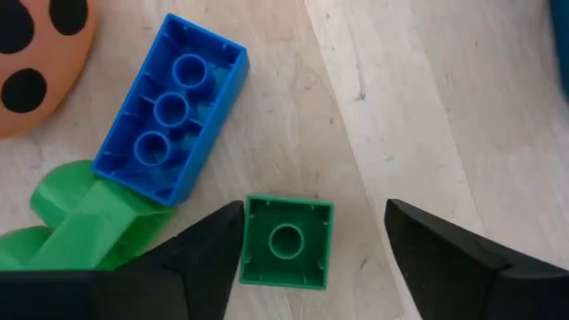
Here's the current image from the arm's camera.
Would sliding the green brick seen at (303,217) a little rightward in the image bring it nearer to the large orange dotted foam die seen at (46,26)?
No.
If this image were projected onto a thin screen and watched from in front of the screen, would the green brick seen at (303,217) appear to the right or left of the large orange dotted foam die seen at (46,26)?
Right.
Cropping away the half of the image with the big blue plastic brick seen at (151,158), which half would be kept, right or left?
Right.
